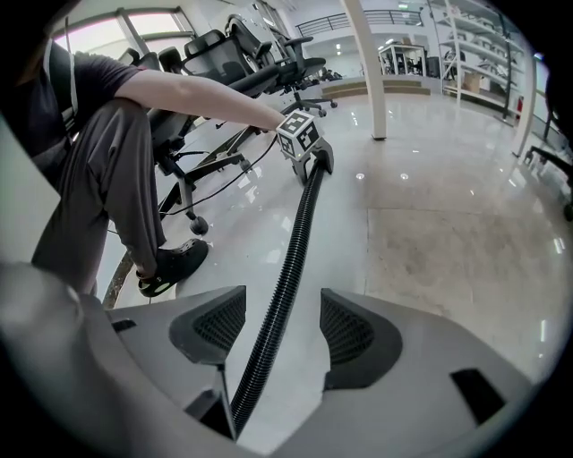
(1) For the log: distance between point (328, 232) and point (258, 194)? Give it in centimetres.
Solution: 30.9 cm.
(2) Distance of point (328, 232) from the lens? Give it in centimetres.
Solution: 28.9 cm.
(3) I'd like the distance from the camera to point (379, 144). Give it in centimetres.
Solution: 42.8 cm.
(4) So how far away from us is point (334, 274) in this picture? Give it in centimetres.
Solution: 23.0 cm.
(5) what's the real distance point (344, 217) to point (379, 144)
Give it in centimetres.
Solution: 41.1 cm.
(6) Can you tell how far point (354, 271) is from the camera? Give it in centimetres.
Solution: 21.9 cm.
(7) What distance separates point (403, 192) from point (354, 271)? Give it in centimetres.
Solution: 24.3 cm.
(8) Guess how far point (258, 194) is from the lens. Give it in centimetres.
Solution: 49.2 cm.
